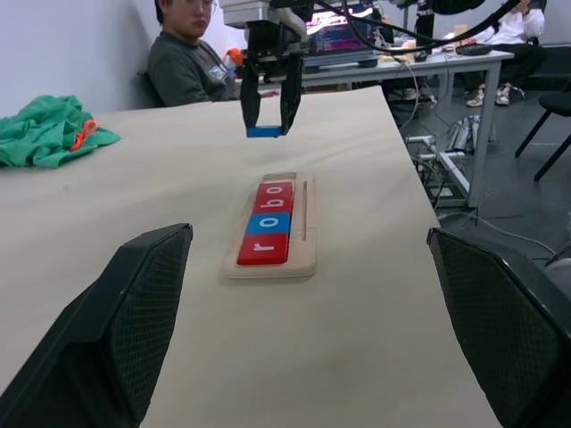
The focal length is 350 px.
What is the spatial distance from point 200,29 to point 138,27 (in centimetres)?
21.7

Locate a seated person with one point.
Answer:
(189, 54)

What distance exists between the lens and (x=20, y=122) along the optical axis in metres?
0.542

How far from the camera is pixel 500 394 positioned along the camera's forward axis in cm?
6.9

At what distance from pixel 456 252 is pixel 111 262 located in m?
0.078

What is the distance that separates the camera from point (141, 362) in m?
0.066

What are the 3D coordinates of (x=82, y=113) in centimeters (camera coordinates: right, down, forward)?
(-35.1, -17.4, 61.4)

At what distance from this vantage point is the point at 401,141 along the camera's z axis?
0.426 meters

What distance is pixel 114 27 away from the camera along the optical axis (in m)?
0.965

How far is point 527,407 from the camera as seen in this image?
0.204 ft

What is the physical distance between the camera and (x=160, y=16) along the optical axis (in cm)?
101.5

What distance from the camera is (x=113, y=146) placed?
1.831 feet

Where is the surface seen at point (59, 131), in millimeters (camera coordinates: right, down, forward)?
(-332, -121, 521)

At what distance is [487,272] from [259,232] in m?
0.182

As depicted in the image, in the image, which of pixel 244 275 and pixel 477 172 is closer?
pixel 244 275

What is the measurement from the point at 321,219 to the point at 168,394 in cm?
17.9

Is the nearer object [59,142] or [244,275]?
[244,275]

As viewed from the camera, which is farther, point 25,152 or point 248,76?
point 25,152
